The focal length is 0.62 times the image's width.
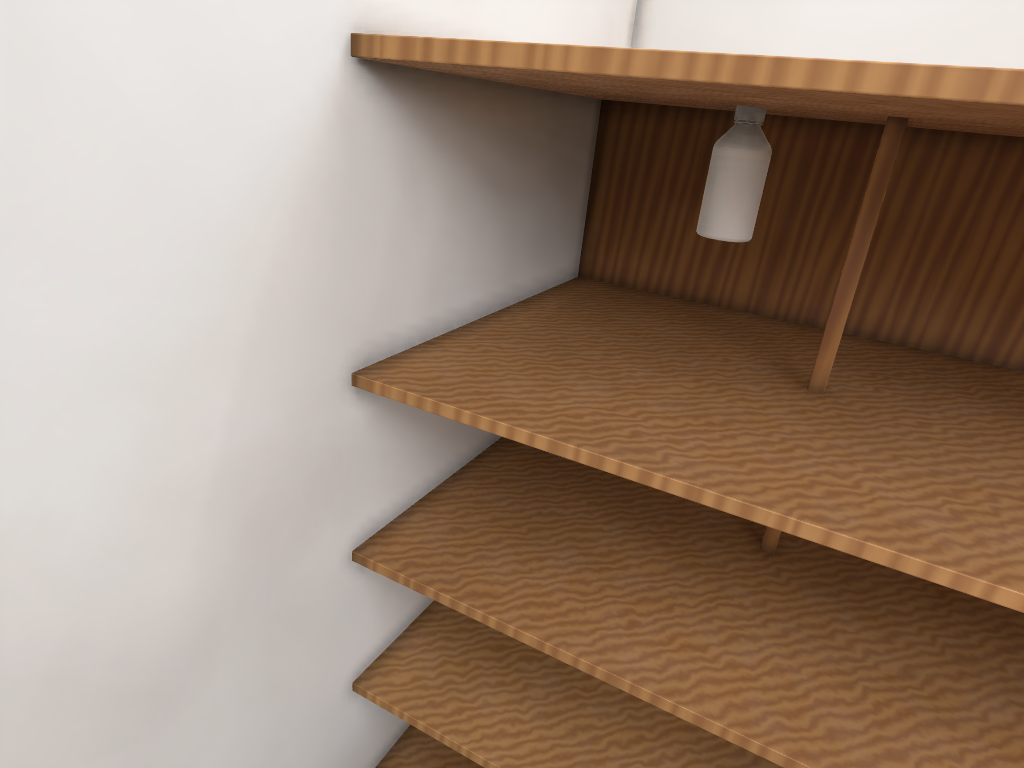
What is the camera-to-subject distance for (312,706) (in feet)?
3.027

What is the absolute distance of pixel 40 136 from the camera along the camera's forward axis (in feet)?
1.443

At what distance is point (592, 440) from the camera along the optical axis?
69.6 cm

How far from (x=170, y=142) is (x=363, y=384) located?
1.152 feet

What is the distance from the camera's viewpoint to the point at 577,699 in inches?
39.96

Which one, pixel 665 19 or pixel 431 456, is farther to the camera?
pixel 665 19

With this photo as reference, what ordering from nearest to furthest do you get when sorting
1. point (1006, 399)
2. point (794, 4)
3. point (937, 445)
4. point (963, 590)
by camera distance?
point (963, 590) → point (937, 445) → point (1006, 399) → point (794, 4)

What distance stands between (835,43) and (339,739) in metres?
1.448

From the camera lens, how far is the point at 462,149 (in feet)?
2.910

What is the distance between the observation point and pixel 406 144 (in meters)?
0.780

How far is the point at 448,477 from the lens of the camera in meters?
1.109

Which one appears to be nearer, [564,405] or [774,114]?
[564,405]

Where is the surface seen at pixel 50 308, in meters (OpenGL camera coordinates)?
(-0.338, 0.055, -0.474)

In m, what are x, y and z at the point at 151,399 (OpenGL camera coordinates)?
(-0.316, -0.014, -0.567)

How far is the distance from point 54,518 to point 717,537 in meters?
0.864

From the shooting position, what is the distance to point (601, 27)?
3.854 feet

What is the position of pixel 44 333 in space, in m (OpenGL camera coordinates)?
(-0.343, 0.037, -0.475)

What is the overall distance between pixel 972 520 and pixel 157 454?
76.3cm

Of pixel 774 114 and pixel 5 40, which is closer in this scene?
pixel 5 40

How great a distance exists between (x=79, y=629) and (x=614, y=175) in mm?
1126

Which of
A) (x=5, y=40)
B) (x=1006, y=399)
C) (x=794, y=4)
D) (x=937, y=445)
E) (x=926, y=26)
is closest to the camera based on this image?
(x=5, y=40)

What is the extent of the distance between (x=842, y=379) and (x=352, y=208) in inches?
28.58

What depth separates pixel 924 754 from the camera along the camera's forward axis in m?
0.689
